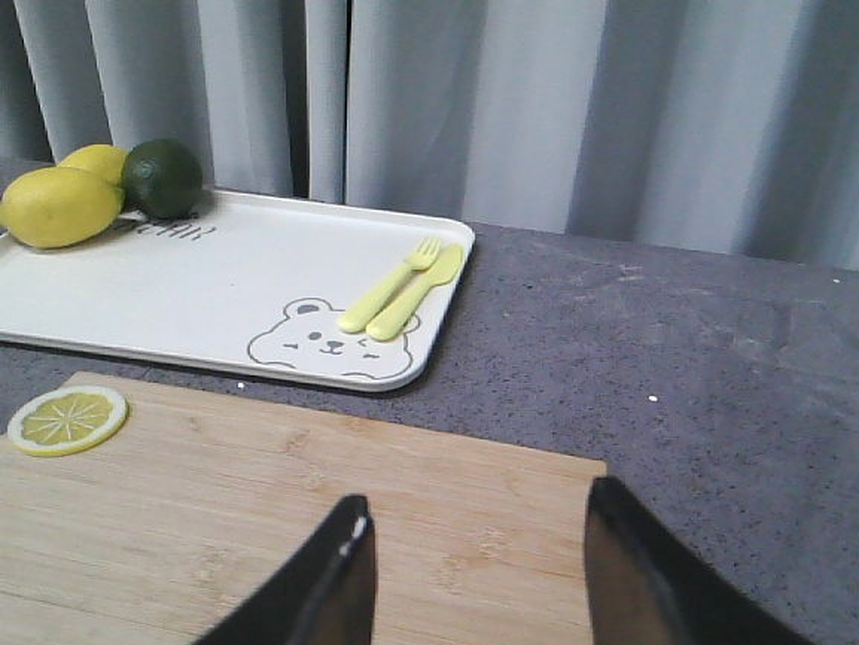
[INFO] the wooden board at pixel (137, 537) forward distance from tips along the gripper's axis (mm): 194
[INFO] the wooden board at pixel (137, 537) lateral displacement from the jaws (mm): 162 to the left
